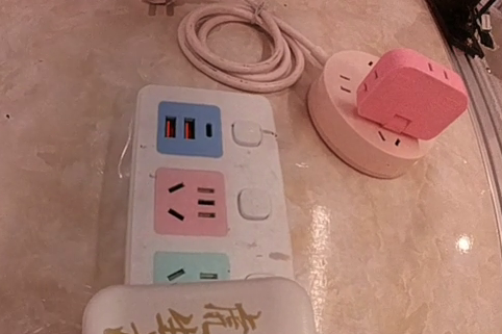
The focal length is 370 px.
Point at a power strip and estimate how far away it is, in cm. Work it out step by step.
Position in the image: (206, 189)
Opposite edges: (130, 184), (282, 184)
Size in pixels = 282 - 130 = 152 px
Physical size ~ 7.6 cm
Distance from the camera = focal length * physical size / size in pixels = 370 * 7.6 / 152 = 18.5 cm
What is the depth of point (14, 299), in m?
0.17
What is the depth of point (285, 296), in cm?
8.3
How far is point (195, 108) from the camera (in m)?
0.20
